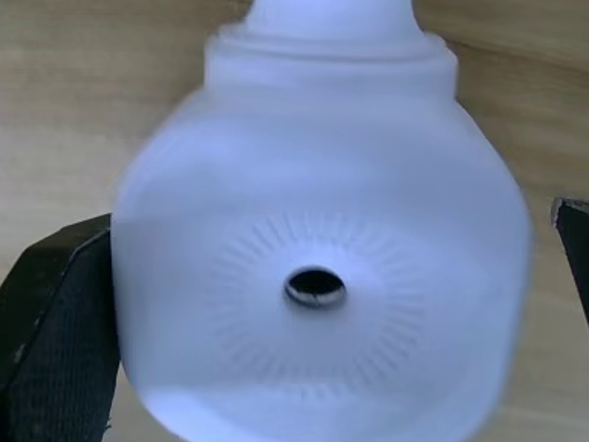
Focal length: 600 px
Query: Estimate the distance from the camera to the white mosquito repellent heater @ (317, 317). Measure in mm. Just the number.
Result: 82
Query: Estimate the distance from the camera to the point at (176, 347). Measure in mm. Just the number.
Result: 84
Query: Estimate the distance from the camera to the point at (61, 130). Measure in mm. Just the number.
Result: 118
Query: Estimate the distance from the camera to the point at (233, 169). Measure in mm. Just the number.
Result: 78
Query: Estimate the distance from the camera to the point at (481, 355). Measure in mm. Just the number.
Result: 83
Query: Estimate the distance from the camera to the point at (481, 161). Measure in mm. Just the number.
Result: 81
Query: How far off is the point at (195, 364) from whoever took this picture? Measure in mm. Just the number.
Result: 85
